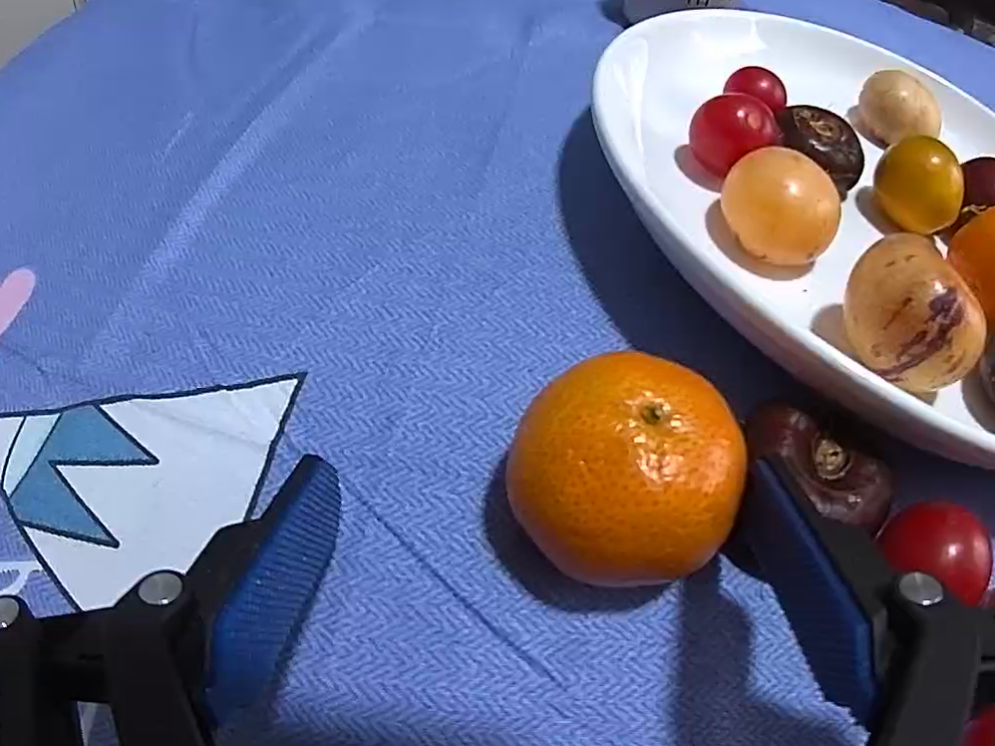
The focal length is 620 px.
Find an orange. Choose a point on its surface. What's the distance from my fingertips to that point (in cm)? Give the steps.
Where the fingertips would meet: at (537, 466), depth ≈ 13.1 cm
Orange: at (628, 457), depth ≈ 10.2 cm
Ahead = object depth - fingertip depth = 10.2 - 13.1 = -2.9 cm
Right of the fingertips ≈ 1.6 cm
Down from the fingertips ≈ -0.9 cm
Distance = sqrt(ahead^2 + right^2 + down^2) = sqrt((-2.9)^2 + 1.6^2 + (-0.9)^2) = 3.4 cm
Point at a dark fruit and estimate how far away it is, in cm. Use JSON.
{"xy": [844, 484], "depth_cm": 12.0}
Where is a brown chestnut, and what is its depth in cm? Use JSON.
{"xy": [817, 133], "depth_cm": 20.4}
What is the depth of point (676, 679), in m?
0.11
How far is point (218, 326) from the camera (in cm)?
15.7
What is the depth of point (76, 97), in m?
0.23
